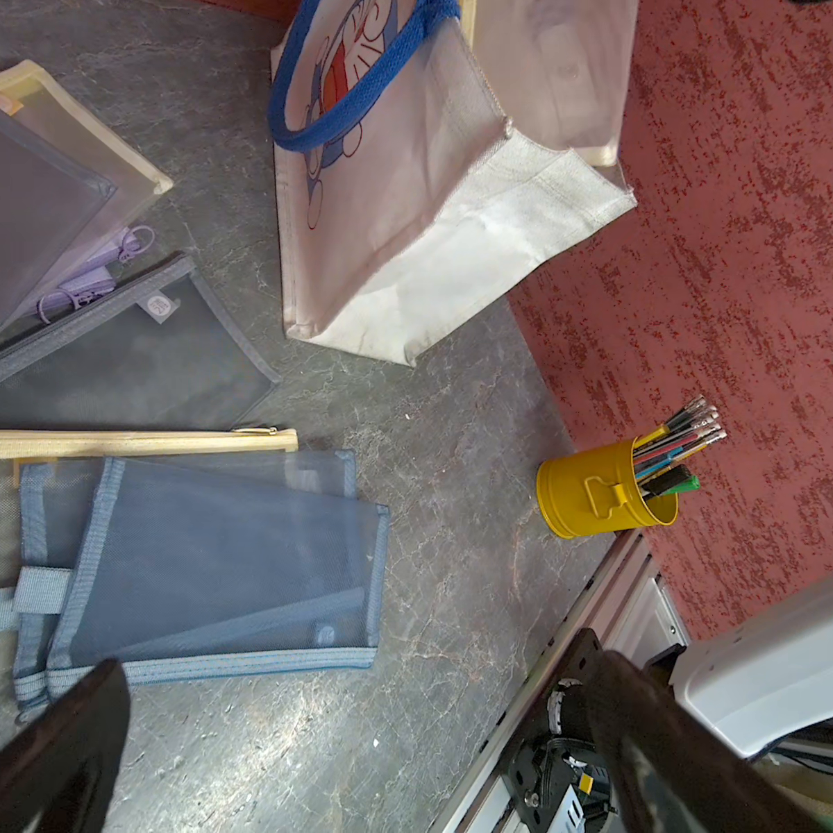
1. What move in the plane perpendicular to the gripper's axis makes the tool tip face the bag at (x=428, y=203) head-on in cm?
Right 4.2 cm; up 6.5 cm.
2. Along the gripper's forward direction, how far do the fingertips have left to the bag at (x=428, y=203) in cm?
Roughly 25.6 cm.
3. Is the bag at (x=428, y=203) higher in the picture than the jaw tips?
Yes.
